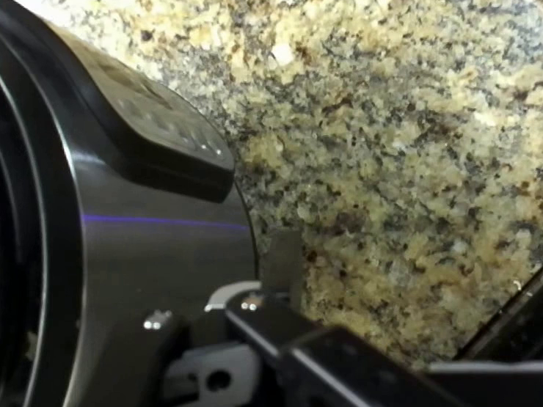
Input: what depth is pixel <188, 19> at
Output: In camera coordinates, pixel <188, 19> has a depth of 38.9 centimetres.
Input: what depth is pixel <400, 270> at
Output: In camera coordinates, pixel <400, 270> has a depth of 31.6 centimetres.
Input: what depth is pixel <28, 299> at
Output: In camera coordinates, pixel <28, 299> has a depth of 17.5 centimetres.
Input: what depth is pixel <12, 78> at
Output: In camera coordinates, pixel <12, 78> has a depth of 18.8 centimetres.
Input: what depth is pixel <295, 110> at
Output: In camera coordinates, pixel <295, 110> has a depth of 35.2 centimetres.
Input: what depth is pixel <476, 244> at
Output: In camera coordinates, pixel <476, 244> has a depth of 30.1 centimetres.
